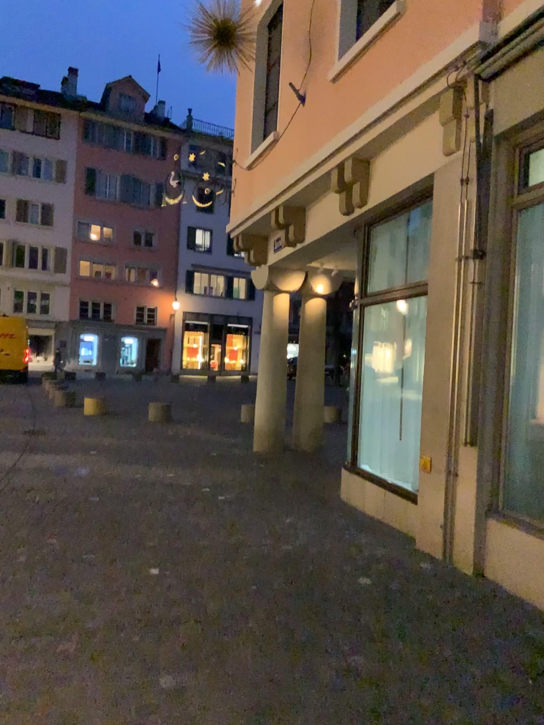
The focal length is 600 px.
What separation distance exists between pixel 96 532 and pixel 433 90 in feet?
13.5

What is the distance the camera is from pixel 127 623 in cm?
303

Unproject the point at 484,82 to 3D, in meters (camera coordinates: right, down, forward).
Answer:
(1.38, -1.76, 3.88)

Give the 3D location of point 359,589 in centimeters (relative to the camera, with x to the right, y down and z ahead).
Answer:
(52, 138, 355)

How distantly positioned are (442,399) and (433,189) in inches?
61.0

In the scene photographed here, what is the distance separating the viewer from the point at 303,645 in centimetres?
283

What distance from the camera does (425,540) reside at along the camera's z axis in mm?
4305

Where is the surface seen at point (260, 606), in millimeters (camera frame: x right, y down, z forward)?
(-56, 1368, 3273)

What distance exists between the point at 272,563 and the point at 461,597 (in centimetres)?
121

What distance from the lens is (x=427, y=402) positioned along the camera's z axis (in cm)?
433

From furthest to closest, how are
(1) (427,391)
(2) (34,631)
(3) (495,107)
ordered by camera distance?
(1) (427,391), (3) (495,107), (2) (34,631)

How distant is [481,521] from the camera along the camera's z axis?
3979mm

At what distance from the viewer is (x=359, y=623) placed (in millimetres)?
3090

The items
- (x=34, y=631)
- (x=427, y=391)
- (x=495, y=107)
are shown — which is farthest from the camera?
(x=427, y=391)

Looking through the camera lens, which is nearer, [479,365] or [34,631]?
[34,631]

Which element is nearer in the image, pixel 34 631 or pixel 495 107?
pixel 34 631

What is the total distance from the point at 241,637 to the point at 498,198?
3.08 meters

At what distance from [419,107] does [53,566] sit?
13.6 feet

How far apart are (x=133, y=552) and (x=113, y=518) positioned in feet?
2.95

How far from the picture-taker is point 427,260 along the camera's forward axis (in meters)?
4.52

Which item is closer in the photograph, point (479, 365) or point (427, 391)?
point (479, 365)

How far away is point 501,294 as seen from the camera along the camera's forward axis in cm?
396

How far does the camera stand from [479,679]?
258 centimetres
